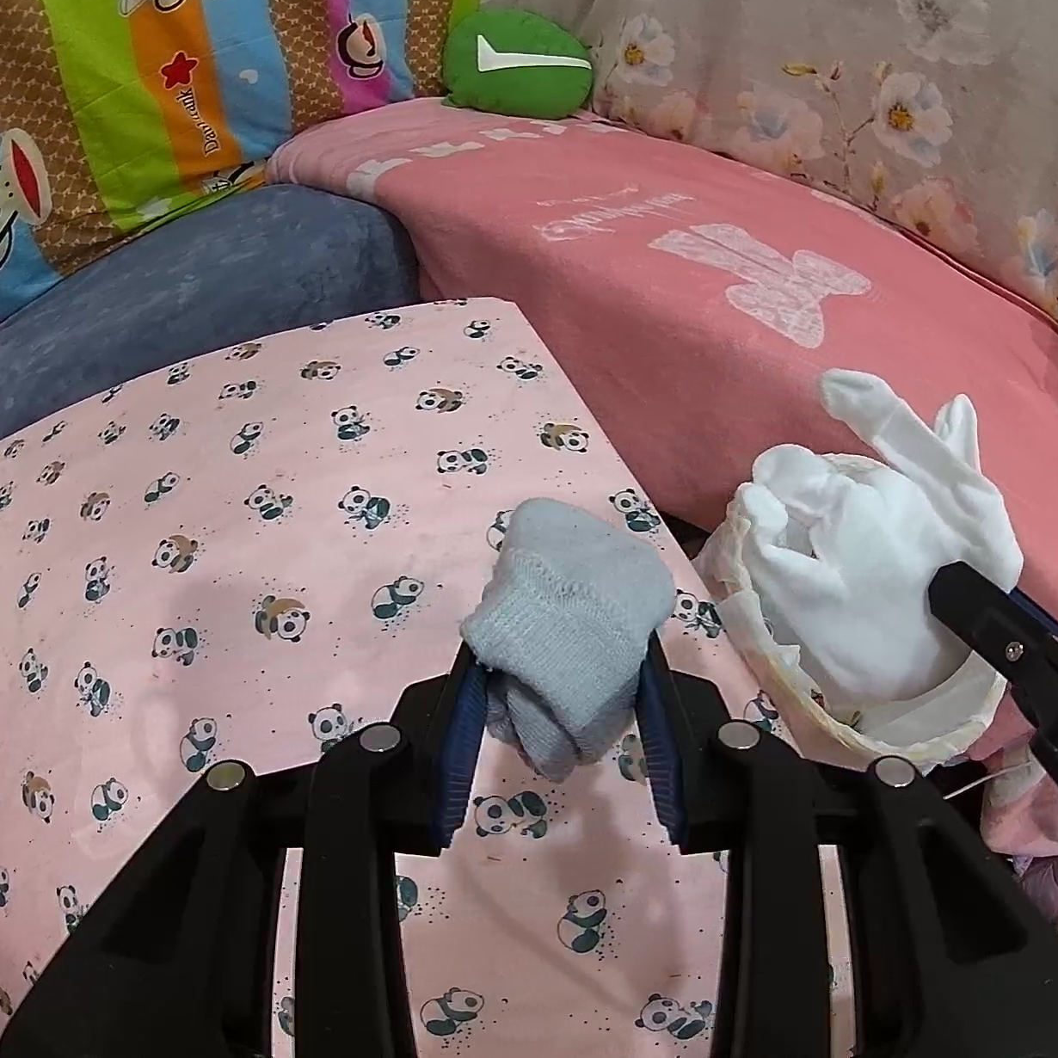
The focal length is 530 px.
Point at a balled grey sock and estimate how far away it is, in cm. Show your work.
Location: (572, 605)
Endpoints: (479, 605), (636, 676)
Apparent size = √((636 − 479)² + (676 − 605)²) = 172 px
Real size ≈ 3.4 cm
Depth = focal length × real size / apparent size = 530 × 3.4 / 172 = 10.5 cm
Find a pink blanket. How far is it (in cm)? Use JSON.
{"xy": [691, 286], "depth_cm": 46.5}
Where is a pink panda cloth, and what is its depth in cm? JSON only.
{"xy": [223, 558], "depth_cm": 28.5}
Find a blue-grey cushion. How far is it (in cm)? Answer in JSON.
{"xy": [271, 260], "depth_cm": 58.0}
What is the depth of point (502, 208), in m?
0.557
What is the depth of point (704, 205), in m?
0.642
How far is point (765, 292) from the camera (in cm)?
47.9
